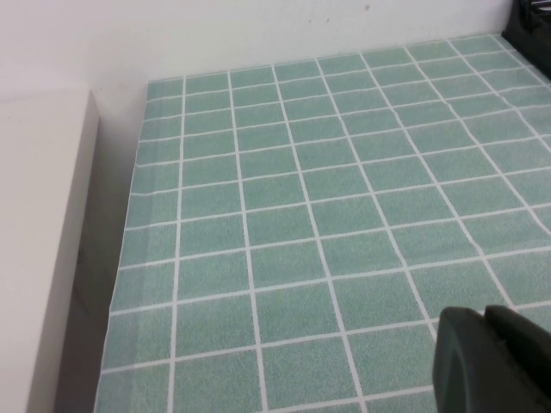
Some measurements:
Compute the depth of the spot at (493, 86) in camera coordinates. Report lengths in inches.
I'd estimate 19.3 in.
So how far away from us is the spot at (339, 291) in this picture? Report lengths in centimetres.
Estimated at 31.5 cm.
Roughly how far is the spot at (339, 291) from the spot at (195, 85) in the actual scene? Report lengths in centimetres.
It comes to 31.9 cm.
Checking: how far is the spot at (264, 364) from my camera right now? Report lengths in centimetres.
Around 28.1 cm.
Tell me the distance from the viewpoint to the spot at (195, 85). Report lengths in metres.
The depth is 0.548 m.
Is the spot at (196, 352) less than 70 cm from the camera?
yes
